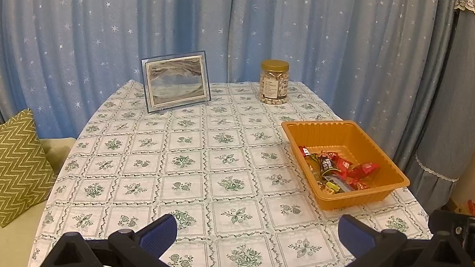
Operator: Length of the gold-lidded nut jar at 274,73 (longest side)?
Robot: 6.2 inches.
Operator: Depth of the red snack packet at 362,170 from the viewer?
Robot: 19.8 inches.
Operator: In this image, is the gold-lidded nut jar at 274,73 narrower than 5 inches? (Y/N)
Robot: Y.
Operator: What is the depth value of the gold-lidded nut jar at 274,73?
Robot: 31.2 inches.
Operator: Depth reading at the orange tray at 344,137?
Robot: 25.5 inches.
